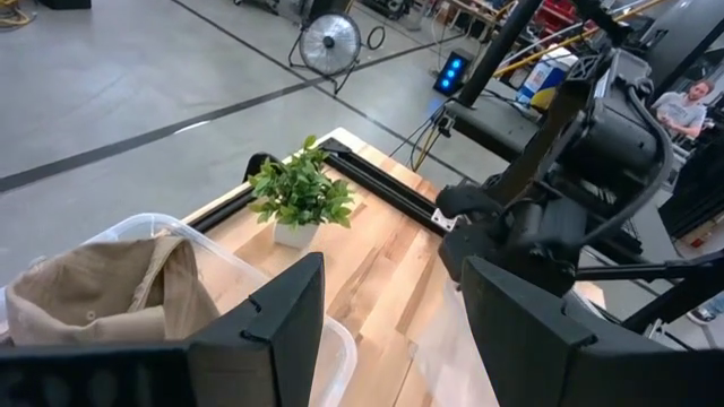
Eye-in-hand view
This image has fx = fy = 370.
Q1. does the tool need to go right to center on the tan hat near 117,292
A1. nope

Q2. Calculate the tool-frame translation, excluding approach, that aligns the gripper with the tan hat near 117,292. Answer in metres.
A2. left: 0.223 metres and down: 0.119 metres

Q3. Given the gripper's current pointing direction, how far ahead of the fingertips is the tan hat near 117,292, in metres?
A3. 0.170 metres

